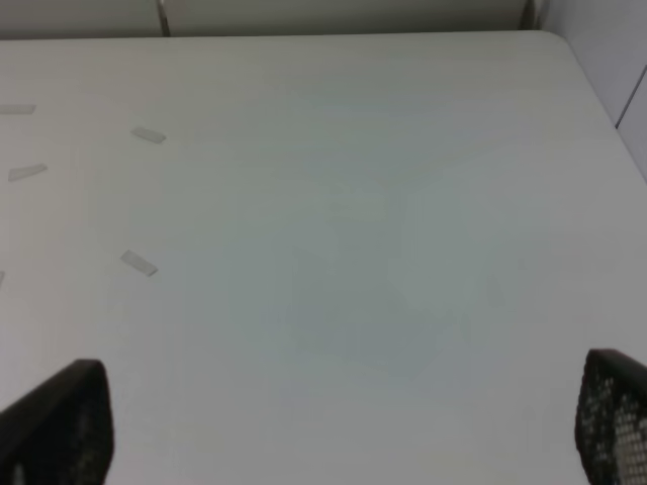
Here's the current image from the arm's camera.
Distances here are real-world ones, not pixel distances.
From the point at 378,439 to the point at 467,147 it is 292 mm.
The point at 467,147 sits 559 mm from the camera.
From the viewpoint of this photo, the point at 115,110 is 577 mm away.
